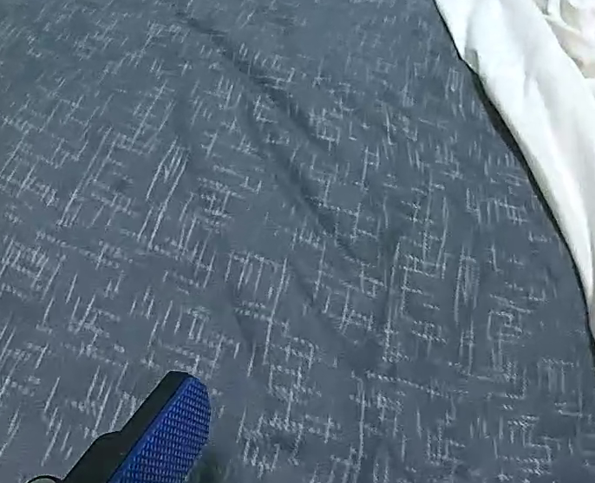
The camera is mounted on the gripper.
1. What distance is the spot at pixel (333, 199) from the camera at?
22.5 centimeters
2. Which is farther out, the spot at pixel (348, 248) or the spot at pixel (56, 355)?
the spot at pixel (348, 248)
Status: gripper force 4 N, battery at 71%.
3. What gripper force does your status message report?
4 N
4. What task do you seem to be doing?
Possibly straightening or making a bed
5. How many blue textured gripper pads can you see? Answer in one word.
One
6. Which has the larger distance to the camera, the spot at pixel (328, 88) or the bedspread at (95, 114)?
the spot at pixel (328, 88)
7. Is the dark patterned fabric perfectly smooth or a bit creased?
It is a bit creased, with a few wrinkles running across it.
